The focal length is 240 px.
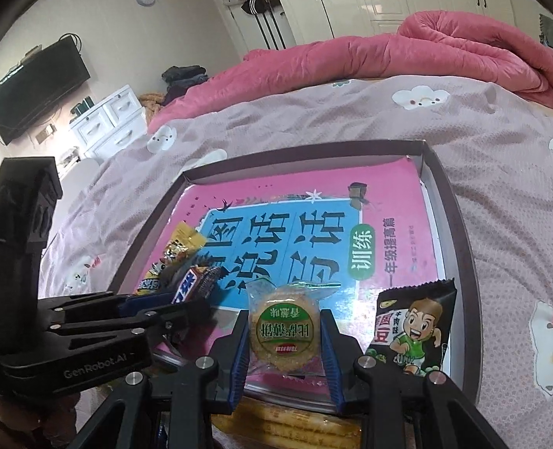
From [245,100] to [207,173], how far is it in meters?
0.394

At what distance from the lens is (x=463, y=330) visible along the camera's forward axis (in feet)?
0.304

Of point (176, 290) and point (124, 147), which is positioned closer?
point (176, 290)

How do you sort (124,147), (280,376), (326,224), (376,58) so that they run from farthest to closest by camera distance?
1. (124,147)
2. (376,58)
3. (326,224)
4. (280,376)

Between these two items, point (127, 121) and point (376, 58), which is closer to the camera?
point (376, 58)

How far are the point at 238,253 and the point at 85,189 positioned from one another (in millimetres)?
543

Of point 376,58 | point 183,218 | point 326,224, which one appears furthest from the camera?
point 376,58

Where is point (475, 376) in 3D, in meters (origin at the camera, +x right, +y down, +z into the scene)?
(0.094, 0.068, 0.065)

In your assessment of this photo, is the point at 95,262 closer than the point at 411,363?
No

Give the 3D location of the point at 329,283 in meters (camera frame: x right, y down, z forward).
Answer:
(0.037, 0.041, 0.160)

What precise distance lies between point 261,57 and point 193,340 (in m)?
0.951

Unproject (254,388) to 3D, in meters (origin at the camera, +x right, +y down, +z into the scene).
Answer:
(-0.015, 0.098, 0.119)

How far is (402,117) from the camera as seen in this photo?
0.263 meters

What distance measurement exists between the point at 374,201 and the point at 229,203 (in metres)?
0.156

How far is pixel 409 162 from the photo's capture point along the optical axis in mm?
203

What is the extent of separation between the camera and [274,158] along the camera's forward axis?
0.875ft

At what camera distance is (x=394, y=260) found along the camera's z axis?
15.4cm

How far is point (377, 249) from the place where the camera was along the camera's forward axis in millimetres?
165

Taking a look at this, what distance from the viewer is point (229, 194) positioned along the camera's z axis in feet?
0.922

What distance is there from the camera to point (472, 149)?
18.0 centimetres

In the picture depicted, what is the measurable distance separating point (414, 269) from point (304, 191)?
0.432ft

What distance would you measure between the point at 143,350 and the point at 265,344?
0.059 m

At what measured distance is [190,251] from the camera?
0.648 ft
